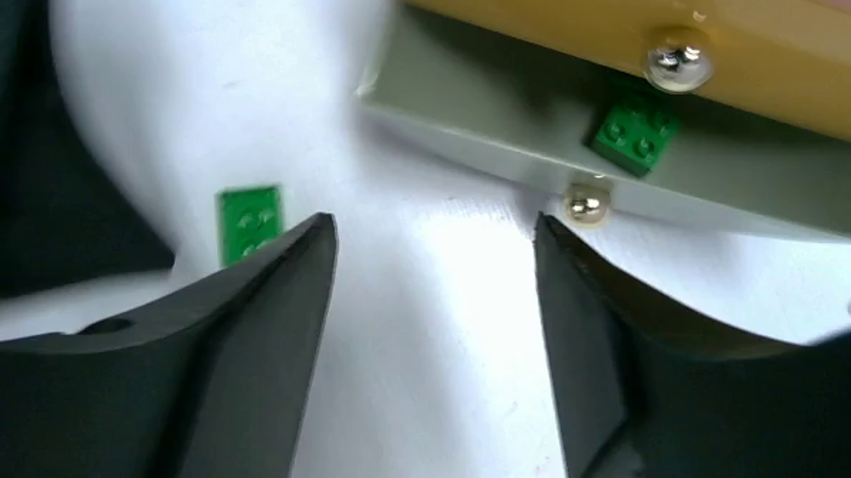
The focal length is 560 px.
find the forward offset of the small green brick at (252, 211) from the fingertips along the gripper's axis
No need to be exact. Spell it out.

eighty-six millimetres

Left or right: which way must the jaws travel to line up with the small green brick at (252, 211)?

left

